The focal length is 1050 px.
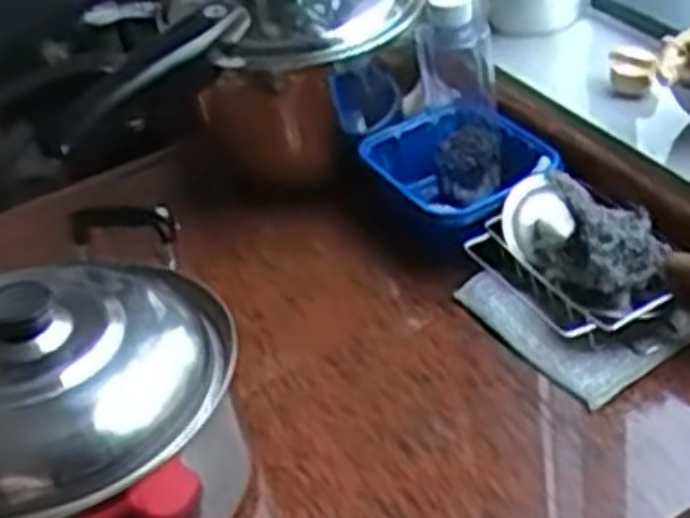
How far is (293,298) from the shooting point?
0.816 meters

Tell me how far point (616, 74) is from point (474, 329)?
9.05 inches

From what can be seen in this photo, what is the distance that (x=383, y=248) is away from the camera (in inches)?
32.26

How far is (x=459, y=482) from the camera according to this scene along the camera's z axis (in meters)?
0.647

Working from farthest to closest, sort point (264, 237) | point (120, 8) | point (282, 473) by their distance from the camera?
point (120, 8) > point (264, 237) > point (282, 473)

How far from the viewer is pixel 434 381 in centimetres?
72.0

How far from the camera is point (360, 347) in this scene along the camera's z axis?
76.8 cm

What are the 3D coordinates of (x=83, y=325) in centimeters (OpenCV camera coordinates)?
(-14.8, 3.8, 61.9)

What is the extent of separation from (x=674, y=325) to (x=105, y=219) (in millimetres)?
394

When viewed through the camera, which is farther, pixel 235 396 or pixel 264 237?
pixel 264 237

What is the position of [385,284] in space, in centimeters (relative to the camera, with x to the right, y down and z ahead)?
(3.1, 1.9, 80.3)

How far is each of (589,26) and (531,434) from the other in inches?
16.48

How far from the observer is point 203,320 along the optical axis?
66.3 cm

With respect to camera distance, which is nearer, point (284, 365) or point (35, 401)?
point (35, 401)

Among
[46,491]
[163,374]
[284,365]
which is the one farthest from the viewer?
[284,365]

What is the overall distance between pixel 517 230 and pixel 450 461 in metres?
0.201

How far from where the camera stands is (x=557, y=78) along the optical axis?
950mm

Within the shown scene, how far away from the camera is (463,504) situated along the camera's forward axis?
0.635 metres

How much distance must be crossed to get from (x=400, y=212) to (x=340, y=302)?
0.085 metres

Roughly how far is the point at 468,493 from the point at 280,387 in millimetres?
160

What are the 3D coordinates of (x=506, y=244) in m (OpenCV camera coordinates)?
(0.119, -0.011, 0.767)

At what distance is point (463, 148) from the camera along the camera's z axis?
847 mm

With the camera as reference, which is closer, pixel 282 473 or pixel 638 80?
pixel 282 473
